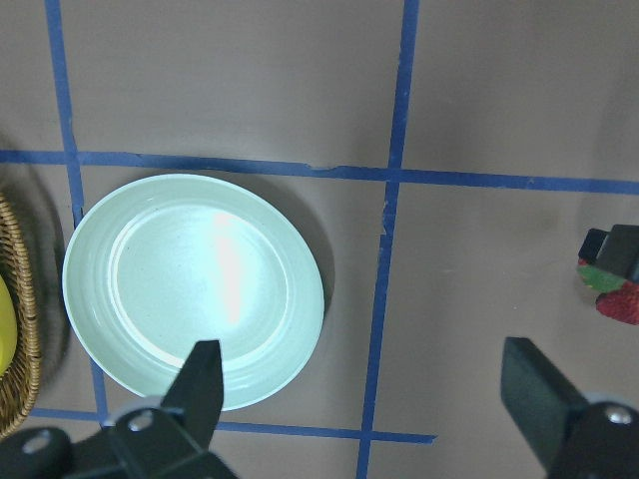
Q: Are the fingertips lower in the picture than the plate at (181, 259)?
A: yes
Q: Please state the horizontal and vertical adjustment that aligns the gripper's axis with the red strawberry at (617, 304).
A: 7.9 inches right; 1.9 inches down
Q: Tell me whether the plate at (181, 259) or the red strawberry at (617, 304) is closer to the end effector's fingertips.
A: the plate
